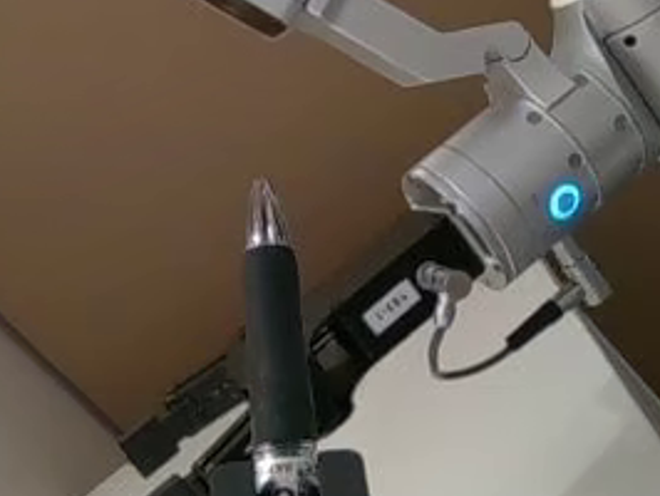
Could you tell me how far apart the spot at pixel 125,269 and the spot at pixel 403,73 really are?
(1) 14.1 cm
(2) 30.1 cm
(3) 64.5 cm
Answer: (3)
Which has the lower depth value, the spot at pixel 125,269 or the spot at pixel 403,73?
(1) the spot at pixel 403,73
(2) the spot at pixel 125,269
Answer: (1)
how far away is the spot at pixel 58,343 from the camera in this shot
(1) 174.8 cm
(2) 99.5 cm
(3) 56.6 cm
Answer: (2)
Identify whichever of the spot at pixel 169,3 and the spot at pixel 512,482 lies farther from the camera.
(1) the spot at pixel 512,482
(2) the spot at pixel 169,3
Answer: (2)
